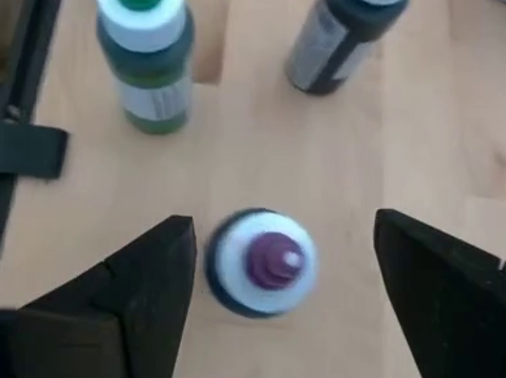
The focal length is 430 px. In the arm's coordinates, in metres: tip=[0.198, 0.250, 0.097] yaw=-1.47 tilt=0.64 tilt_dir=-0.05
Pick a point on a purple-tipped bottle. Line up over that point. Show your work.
Purple-tipped bottle: pixel (263, 259)
Spot straight below the gripper: (285, 225)
Error right in the picture: about -0.006 m
Error up in the picture: about -0.008 m
Picture right, in the arm's axes = (cos(yaw), sin(yaw)) = (cos(-1.47), sin(-1.47)) = (0.101, -0.995)
Picture up, in the arm's axes = (-sin(yaw), cos(yaw)) = (0.995, 0.101)
Move = error right * picture right + error up * picture up = -0.006 * (0.101, -0.995) + (-0.008) * (0.995, 0.101) = (-0.009, 0.005) m
Target = tip + move = (0.198, 0.250) + (-0.009, 0.005) = (0.189, 0.255) m
Length of the move = sqrt((-0.009)^2 + 0.005^2) = 0.010 m
Lined up to begin with (within 0.02 m)? 0.010 < 0.02, so yes
